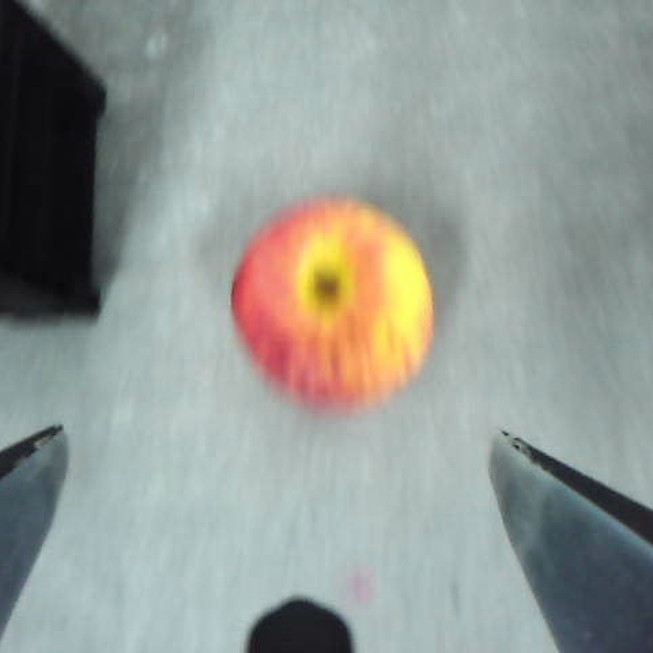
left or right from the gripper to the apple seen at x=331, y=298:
right
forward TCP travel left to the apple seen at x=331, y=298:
3.5 inches
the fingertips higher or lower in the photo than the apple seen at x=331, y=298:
lower
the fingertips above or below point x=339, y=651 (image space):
above
